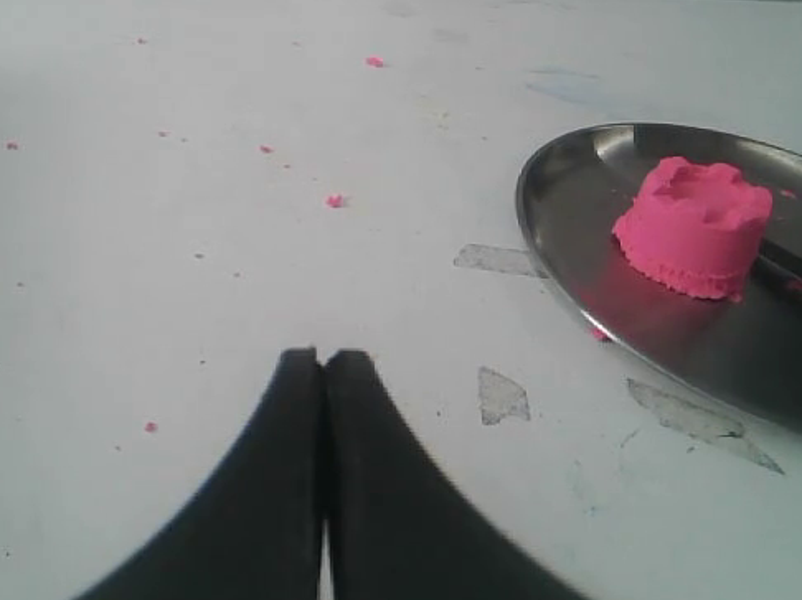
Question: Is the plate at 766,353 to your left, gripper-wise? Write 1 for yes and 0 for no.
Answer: 0

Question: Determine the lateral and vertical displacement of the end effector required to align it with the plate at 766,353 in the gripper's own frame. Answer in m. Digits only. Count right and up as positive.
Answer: 0.209, -0.133

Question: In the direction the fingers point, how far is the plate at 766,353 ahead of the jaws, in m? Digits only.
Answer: 0.231

